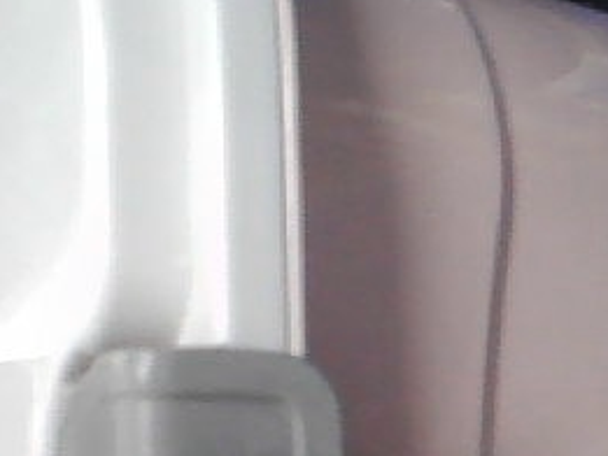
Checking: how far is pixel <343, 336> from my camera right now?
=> 126 millimeters.
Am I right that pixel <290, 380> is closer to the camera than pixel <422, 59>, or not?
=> Yep.
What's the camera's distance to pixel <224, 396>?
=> 92 millimeters.
